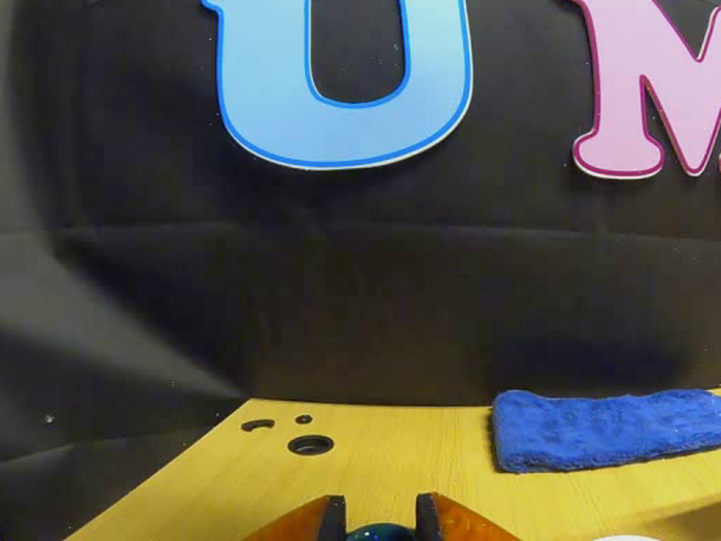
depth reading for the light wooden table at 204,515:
30.9 centimeters.
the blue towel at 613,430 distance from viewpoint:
40.6 centimeters.
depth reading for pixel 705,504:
24.0 centimeters.
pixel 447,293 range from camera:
48.8 centimeters.
